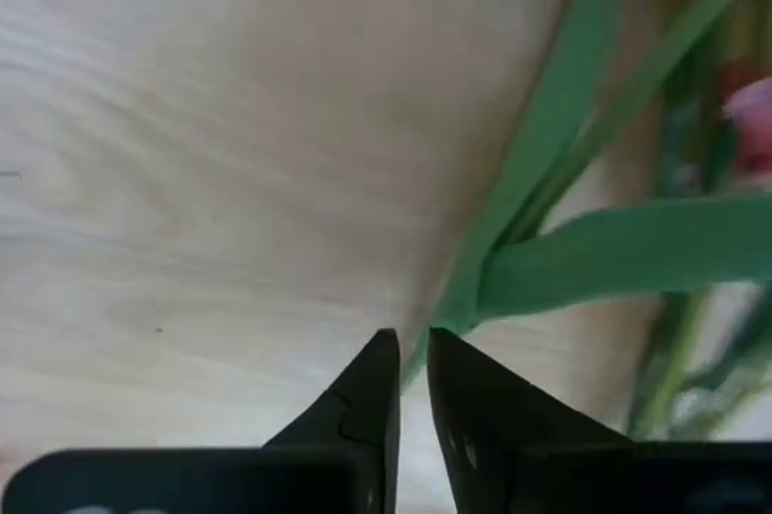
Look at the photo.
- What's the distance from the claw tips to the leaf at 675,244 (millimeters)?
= 57
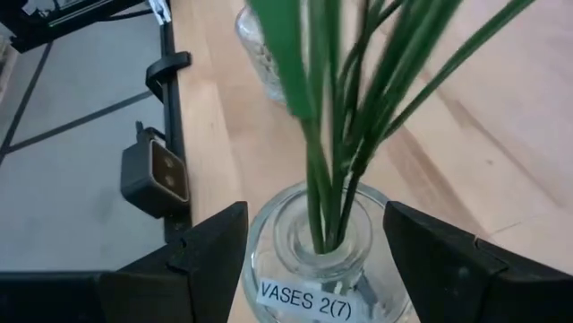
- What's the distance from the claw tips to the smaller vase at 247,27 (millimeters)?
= 177
